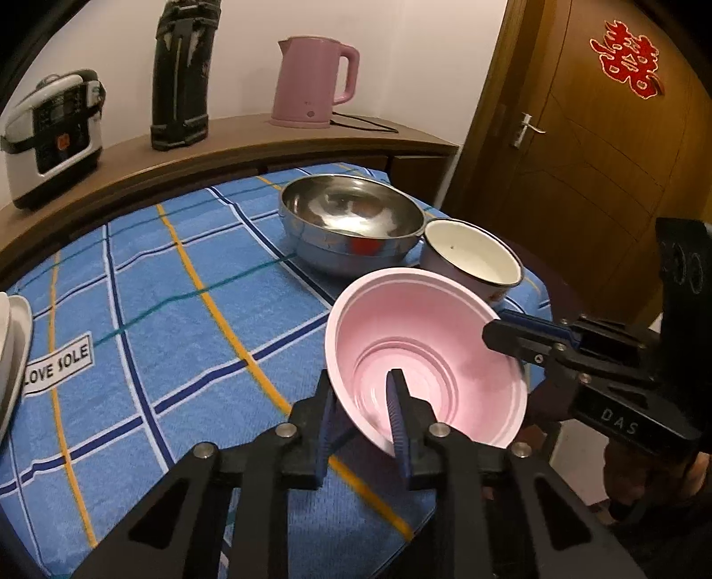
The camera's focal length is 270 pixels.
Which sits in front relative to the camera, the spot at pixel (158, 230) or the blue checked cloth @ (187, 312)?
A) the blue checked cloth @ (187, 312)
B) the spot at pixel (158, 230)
A)
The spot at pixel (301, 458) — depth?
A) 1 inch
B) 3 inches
B)
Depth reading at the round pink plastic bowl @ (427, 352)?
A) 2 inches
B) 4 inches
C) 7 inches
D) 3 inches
C)
